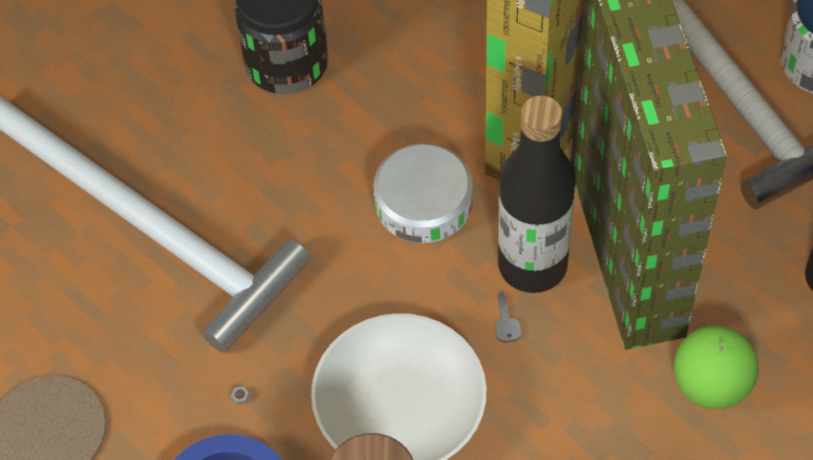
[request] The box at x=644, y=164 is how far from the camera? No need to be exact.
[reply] about 1.3 m
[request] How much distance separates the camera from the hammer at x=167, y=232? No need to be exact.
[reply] about 1.6 m
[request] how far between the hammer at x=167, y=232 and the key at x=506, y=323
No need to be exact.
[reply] about 0.3 m
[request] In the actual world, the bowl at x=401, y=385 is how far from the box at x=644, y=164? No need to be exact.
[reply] about 0.3 m
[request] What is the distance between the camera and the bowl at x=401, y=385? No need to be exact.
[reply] about 1.5 m
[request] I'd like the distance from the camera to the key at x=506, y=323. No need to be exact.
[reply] about 1.5 m
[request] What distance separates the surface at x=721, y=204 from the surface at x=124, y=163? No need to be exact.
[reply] about 0.5 m
